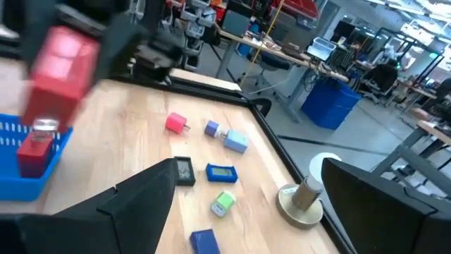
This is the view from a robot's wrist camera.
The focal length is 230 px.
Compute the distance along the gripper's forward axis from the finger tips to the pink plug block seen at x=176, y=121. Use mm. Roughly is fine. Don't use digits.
three hundred ninety-six millimetres
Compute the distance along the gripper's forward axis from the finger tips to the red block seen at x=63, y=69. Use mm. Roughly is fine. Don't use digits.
fifty-three millimetres
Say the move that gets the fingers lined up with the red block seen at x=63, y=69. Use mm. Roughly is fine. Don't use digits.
one hundred sixteen millimetres left, then thirty-nine millimetres up
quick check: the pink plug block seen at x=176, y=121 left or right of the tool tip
left
